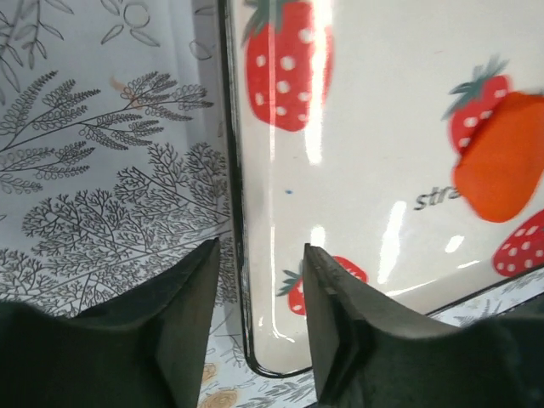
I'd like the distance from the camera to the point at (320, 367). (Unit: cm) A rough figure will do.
10 centimetres.
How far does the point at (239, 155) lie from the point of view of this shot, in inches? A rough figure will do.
6 inches.
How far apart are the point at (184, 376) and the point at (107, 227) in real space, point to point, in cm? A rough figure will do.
9 centimetres.
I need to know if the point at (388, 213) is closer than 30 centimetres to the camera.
Yes.
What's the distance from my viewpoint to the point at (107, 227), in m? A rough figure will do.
0.15 metres.
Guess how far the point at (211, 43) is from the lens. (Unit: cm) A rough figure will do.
13 centimetres.
